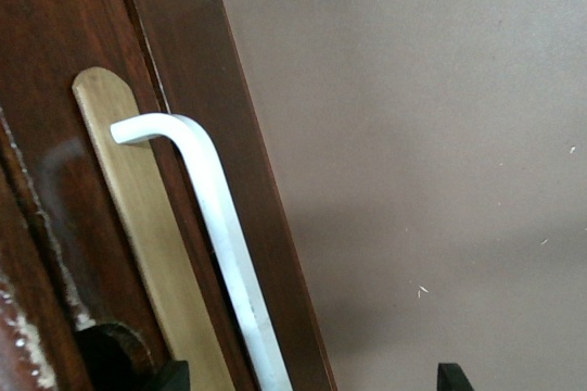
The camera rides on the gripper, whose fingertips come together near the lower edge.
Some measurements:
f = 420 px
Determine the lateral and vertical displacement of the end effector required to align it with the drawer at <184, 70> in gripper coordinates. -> left: 69 mm and up: 137 mm
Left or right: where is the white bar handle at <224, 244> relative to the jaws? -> left
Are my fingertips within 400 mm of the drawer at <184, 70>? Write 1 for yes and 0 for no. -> 1
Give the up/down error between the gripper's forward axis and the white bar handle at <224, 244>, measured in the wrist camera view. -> up: 56 mm
